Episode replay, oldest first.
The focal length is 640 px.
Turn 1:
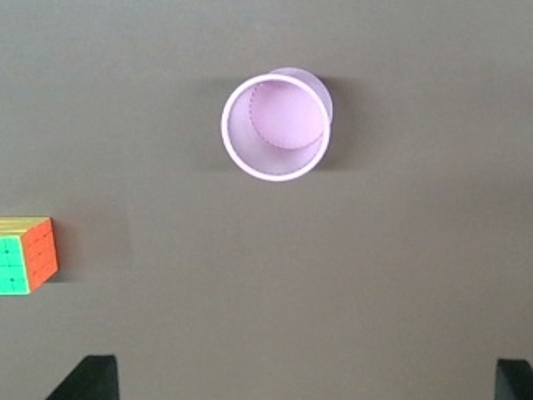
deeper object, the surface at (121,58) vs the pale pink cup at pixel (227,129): the surface at (121,58)
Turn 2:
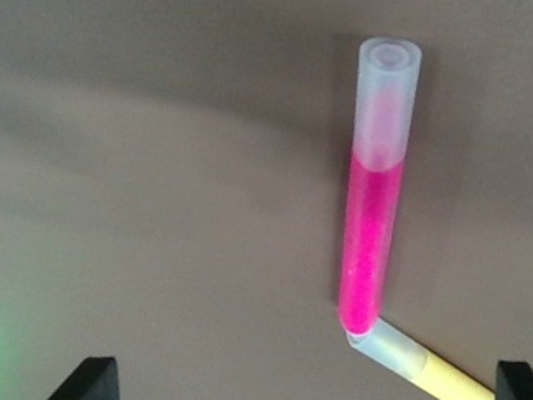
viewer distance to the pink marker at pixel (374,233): 203 millimetres
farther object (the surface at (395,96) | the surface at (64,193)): the surface at (64,193)
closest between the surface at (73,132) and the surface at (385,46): the surface at (385,46)
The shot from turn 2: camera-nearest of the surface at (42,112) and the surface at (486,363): the surface at (42,112)
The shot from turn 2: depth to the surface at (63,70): 186 millimetres
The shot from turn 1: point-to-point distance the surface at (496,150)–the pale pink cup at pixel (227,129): 260 millimetres
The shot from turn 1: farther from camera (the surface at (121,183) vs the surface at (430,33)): the surface at (121,183)
